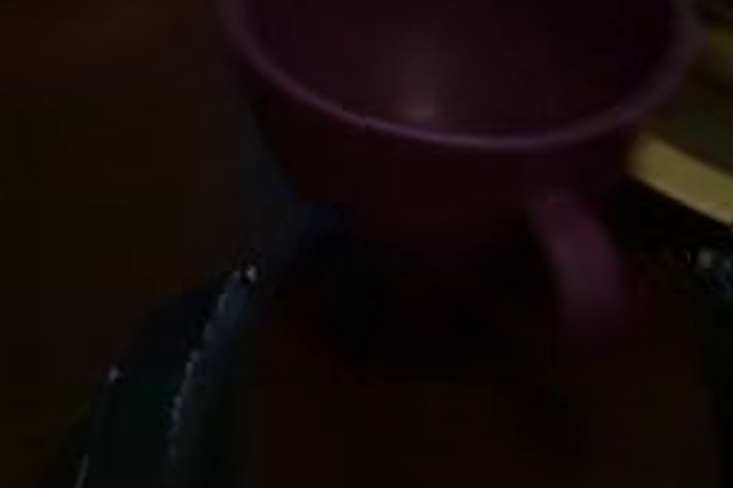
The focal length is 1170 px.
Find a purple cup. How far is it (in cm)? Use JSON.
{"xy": [454, 58], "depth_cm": 28.2}
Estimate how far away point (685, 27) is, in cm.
23.9
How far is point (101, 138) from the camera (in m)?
0.303
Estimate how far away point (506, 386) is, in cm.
24.6
